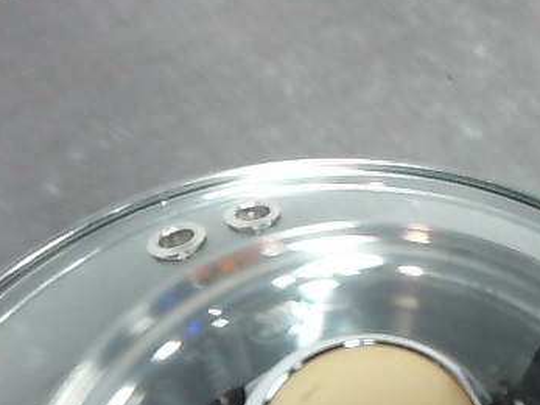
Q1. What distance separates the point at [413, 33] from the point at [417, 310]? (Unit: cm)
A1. 44.7 cm.

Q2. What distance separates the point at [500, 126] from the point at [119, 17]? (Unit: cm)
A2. 32.3 cm.

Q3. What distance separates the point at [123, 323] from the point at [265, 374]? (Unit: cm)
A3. 6.8 cm.

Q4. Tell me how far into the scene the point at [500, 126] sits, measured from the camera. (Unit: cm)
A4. 50.6 cm.

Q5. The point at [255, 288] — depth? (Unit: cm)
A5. 17.8 cm.

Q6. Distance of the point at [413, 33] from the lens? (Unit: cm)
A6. 58.0 cm.

